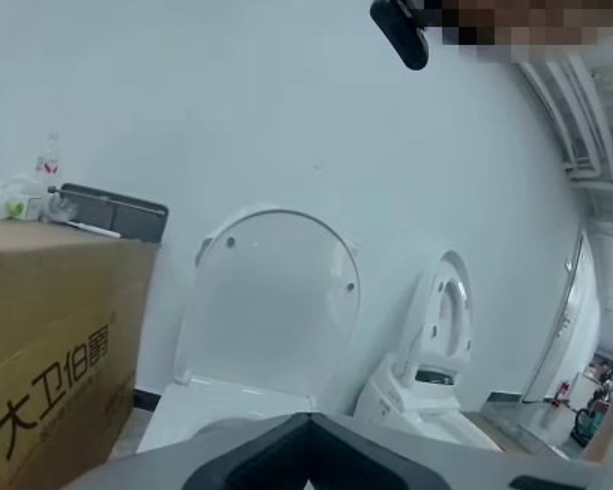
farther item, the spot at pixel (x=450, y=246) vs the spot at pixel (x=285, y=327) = the spot at pixel (x=450, y=246)
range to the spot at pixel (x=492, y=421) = 99.0 centimeters
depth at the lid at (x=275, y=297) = 44.3 centimeters
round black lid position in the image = no round black lid in view
